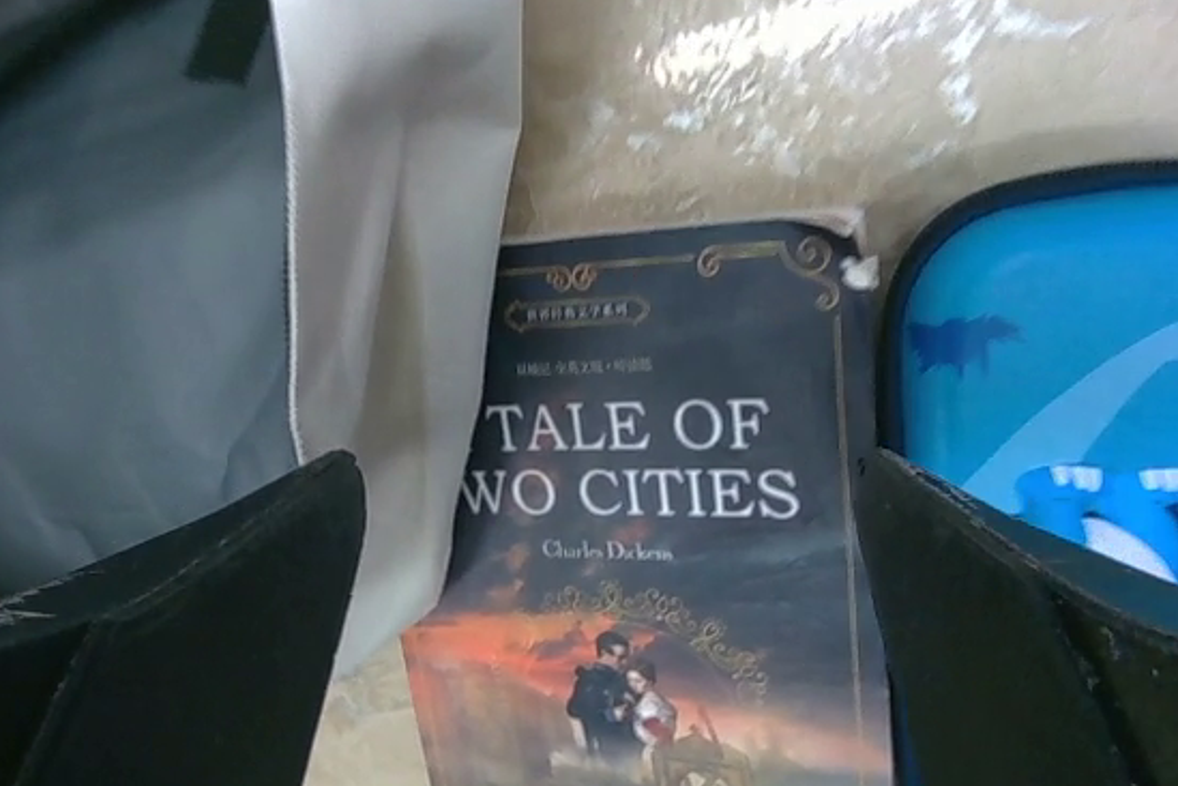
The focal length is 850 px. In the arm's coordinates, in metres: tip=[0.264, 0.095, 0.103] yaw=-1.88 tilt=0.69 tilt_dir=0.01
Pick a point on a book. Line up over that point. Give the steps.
Book: at (649, 656)
Spot straight below the gripper: (680, 377)
Offset right in the picture ≈ -0.008 m
Offset up in the picture ≈ -0.083 m
Picture right, in the arm's axes = (cos(yaw), sin(yaw)) = (cos(-1.88), sin(-1.88)) = (-0.304, -0.953)
Picture up, in the arm's axes = (-sin(yaw), cos(yaw)) = (0.953, -0.304)
Move = offset right × picture right + offset up × picture up = -0.008 × (-0.304, -0.953) + (-0.083) × (0.953, -0.304) = (-0.077, 0.033) m
New position = tip + move = (0.264, 0.095) + (-0.077, 0.033) = (0.187, 0.128) m
Length of the move = √((-0.077)² + 0.033²) = 0.084 m
Lined up before moving (within 0.02 m)? 0.084 ≥ 0.02, so no
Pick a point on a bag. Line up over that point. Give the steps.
Bag: at (219, 65)
Spot straight below the gripper: (680, 377)
Offset right in the picture ≈ -0.131 m
Offset up in the picture ≈ 0.081 m
Picture right, in the arm's axes = (cos(yaw), sin(yaw)) = (cos(-1.88), sin(-1.88)) = (-0.304, -0.953)
Picture up, in the arm's axes = (-sin(yaw), cos(yaw)) = (0.953, -0.304)
Move = offset right × picture right + offset up × picture up = -0.131 × (-0.304, -0.953) + 0.081 × (0.953, -0.304) = (0.117, 0.100) m
New position = tip + move = (0.264, 0.095) + (0.117, 0.100) = (0.381, 0.195) m
Length of the move = √(0.117² + 0.100²) = 0.154 m
Lined up before moving (within 0.02 m)? 0.154 ≥ 0.02, so no
